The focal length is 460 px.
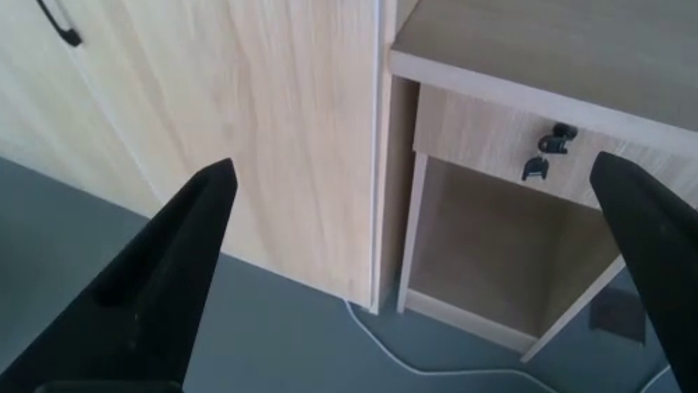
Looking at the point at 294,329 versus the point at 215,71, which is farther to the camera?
the point at 294,329

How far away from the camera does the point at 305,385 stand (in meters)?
0.952

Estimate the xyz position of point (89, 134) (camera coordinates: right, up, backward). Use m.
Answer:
(-0.441, 0.105, -0.805)

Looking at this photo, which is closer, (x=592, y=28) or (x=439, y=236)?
(x=592, y=28)

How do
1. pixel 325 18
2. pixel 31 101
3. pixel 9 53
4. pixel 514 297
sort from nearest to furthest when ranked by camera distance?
pixel 325 18 < pixel 9 53 < pixel 31 101 < pixel 514 297

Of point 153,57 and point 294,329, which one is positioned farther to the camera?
point 294,329

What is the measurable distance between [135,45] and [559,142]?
483 millimetres

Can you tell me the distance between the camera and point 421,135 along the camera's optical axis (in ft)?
1.699

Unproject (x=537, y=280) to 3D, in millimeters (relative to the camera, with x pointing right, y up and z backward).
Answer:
(382, -172, -921)

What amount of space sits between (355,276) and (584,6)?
56.2 cm

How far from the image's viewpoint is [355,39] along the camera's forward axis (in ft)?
1.382

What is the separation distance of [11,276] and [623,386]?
4.579ft

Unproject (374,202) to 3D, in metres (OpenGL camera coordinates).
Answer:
(0.035, -0.010, -0.636)

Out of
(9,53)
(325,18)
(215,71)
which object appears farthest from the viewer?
(9,53)

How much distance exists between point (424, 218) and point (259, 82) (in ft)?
1.226

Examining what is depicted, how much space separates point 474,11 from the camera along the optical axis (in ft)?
1.499

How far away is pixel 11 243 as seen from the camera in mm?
1175

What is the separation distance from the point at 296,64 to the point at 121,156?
1.610ft

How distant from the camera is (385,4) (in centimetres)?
39.5

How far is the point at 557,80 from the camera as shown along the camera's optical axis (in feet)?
1.302

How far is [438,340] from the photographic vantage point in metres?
0.993

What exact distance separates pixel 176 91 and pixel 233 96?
92 mm

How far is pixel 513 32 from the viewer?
436 mm
